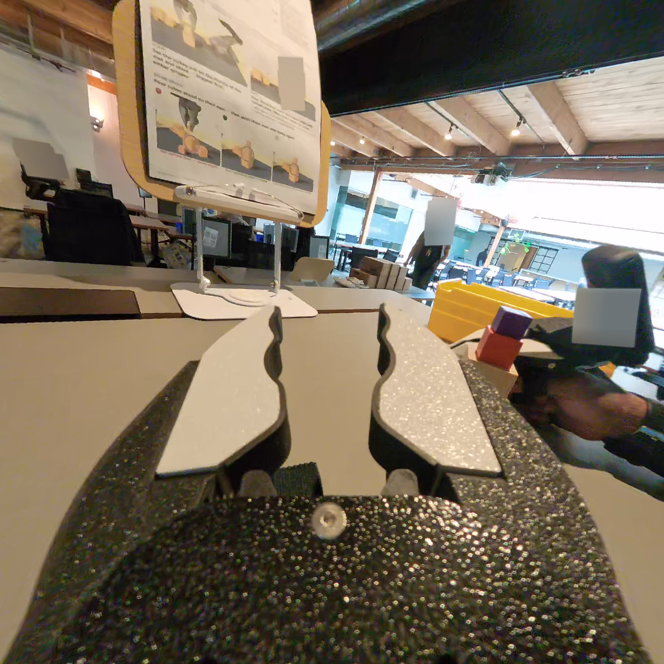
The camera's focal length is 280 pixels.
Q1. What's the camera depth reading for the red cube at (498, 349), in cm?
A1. 22.8 cm.

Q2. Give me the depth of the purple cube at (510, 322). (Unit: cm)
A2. 22.0 cm.

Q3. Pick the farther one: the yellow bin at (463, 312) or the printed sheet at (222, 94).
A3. The yellow bin.

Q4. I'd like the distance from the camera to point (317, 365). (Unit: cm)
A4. 34.7 cm.

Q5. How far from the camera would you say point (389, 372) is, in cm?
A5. 8.8 cm.

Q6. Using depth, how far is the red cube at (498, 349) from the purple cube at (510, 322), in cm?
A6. 2.3 cm.

